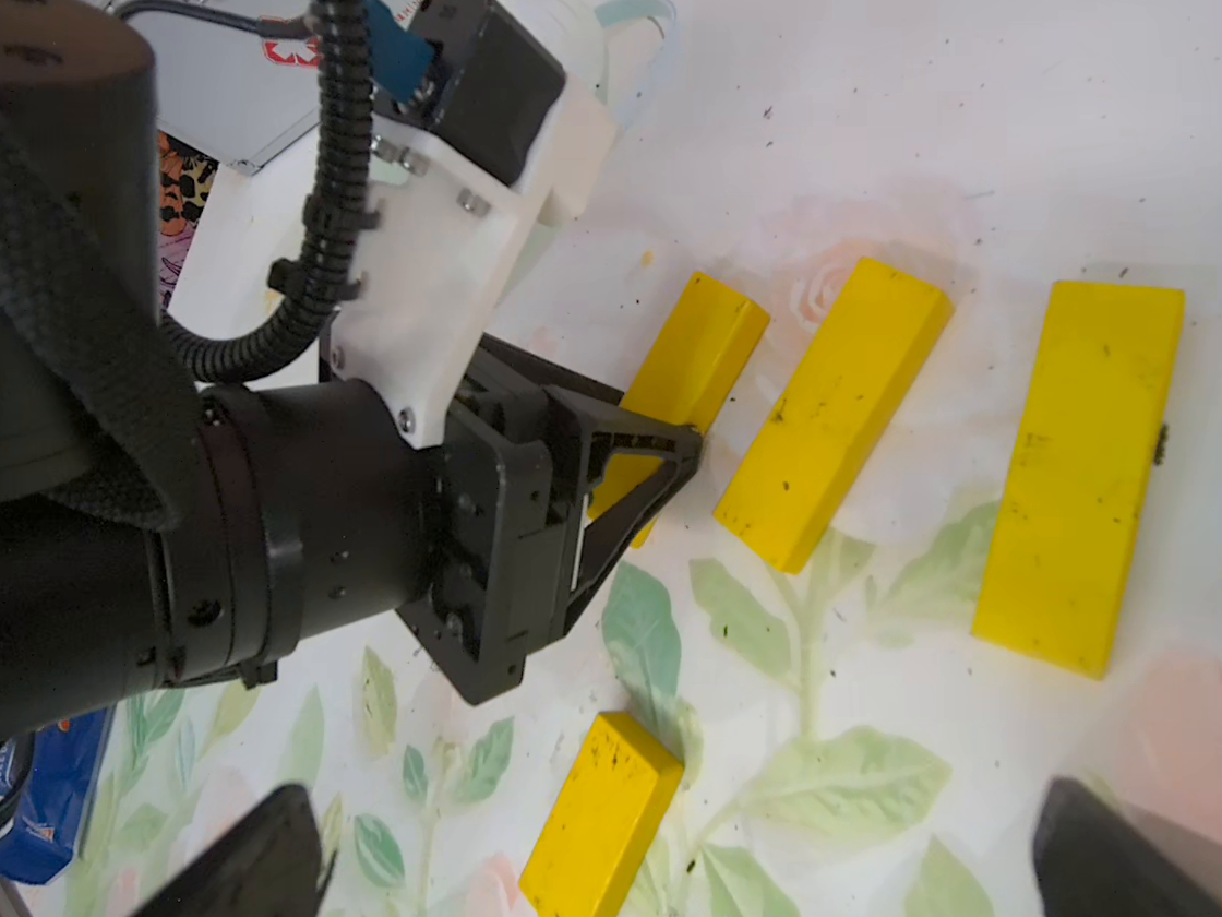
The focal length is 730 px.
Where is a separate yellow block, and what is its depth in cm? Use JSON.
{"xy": [617, 790], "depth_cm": 23.0}
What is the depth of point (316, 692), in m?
0.338
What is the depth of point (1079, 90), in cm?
22.3
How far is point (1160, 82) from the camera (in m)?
0.210
